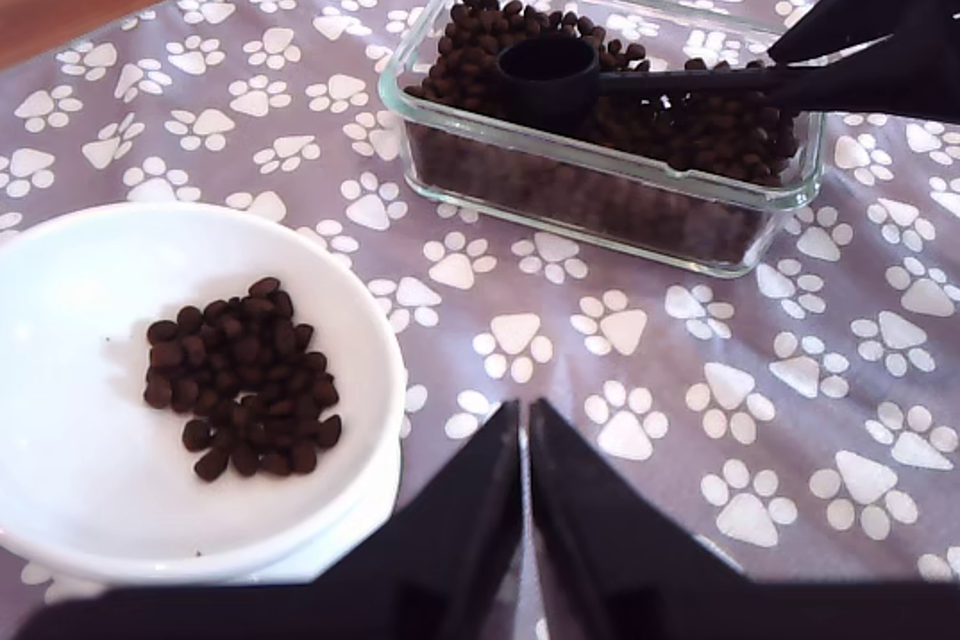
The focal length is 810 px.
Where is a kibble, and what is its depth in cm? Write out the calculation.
Pixel: (231, 365)
Edges: (182, 413), (326, 360)
Apparent span = sqrt((326 - 182)^2 + (413 - 360)^2) = 153 px
True span ≈ 4.8 cm
Distance from the camera = focal length * true span / apparent span = 810 * 4.8 / 153 = 25.4 cm
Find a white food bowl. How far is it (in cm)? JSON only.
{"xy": [42, 440], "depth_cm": 23.2}
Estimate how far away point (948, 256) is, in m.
0.374
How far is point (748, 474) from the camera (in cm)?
29.8
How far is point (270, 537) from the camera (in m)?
0.209
